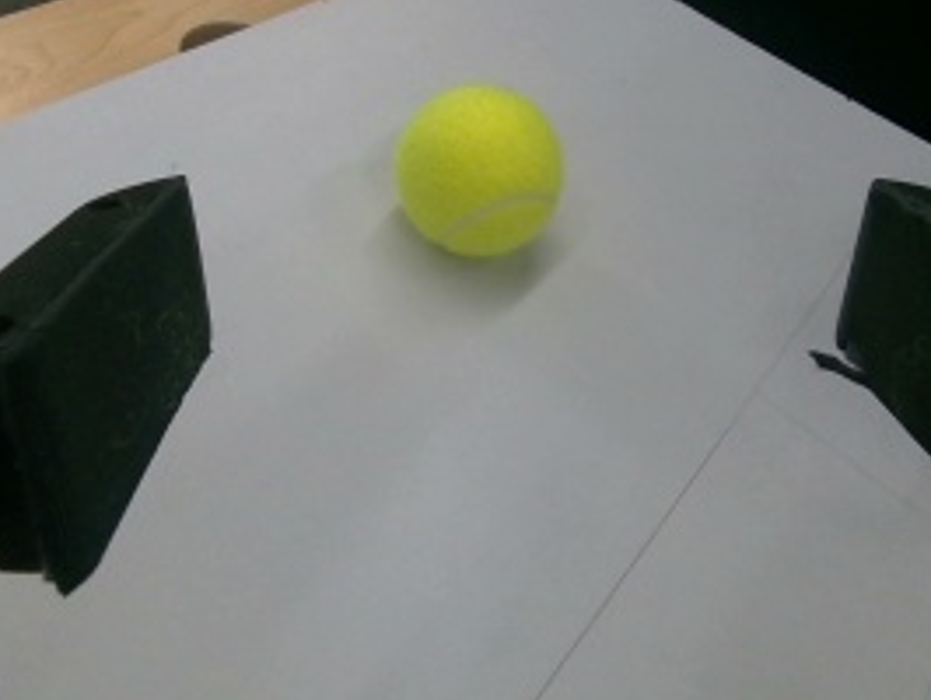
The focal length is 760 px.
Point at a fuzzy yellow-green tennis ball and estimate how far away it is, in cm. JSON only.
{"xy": [477, 169], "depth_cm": 27.2}
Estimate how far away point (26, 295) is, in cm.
6.9
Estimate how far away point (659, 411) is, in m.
0.286
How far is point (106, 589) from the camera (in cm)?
20.9
